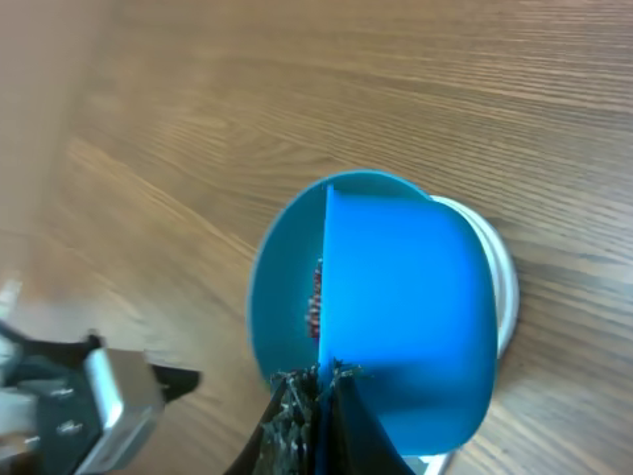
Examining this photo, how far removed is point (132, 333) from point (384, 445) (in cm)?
59.6

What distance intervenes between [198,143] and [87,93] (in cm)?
42.1

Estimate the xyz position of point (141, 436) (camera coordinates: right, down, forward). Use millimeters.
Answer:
(-78, 89, 193)

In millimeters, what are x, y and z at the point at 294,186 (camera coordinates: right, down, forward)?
(-23, -54, 455)

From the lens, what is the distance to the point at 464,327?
103 mm

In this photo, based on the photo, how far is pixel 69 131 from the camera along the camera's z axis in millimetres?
863

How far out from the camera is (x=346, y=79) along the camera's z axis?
0.440m

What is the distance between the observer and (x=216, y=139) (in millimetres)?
556

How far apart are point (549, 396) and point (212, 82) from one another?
0.532m

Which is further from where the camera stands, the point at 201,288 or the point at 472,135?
the point at 201,288

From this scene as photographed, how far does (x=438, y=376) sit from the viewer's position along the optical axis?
0.100 metres

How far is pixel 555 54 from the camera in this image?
31.6 cm

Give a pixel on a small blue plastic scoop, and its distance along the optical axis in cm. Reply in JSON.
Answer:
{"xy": [406, 317], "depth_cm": 10.1}

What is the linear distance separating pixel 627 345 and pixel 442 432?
0.224 meters

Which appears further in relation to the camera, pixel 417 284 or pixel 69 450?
pixel 69 450

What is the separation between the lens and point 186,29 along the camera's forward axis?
66.0cm

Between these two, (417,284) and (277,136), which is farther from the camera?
(277,136)

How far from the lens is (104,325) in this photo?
0.640 metres
